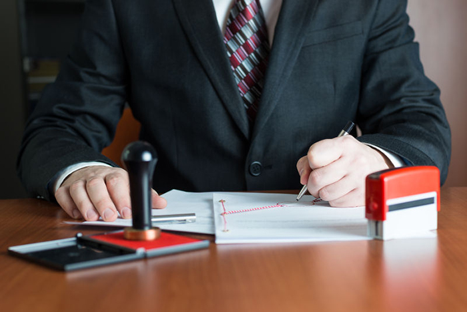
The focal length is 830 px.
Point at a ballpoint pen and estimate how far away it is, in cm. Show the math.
Position in the image: (341, 133)
Edge pixels: (297, 200), (351, 121)
Size in pixels = √((351 - 297)² + (200 - 121)²) = 96 px
Actual size ≈ 12.4 cm
Distance = focal length · actual size / size in pixels = 830 · 12.4 / 96 = 107.2 cm
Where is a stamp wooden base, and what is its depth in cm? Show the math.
Position in the image: (141, 234)
Edge pixels: (123, 234), (160, 234)
Size in pixels = 160 - 123 = 37 px
Actual size ≈ 3.7 cm
Distance = focal length · actual size / size in pixels = 830 · 3.7 / 37 = 83.0 cm
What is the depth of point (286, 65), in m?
1.353
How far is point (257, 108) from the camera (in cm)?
136.8
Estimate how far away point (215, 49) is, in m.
1.366
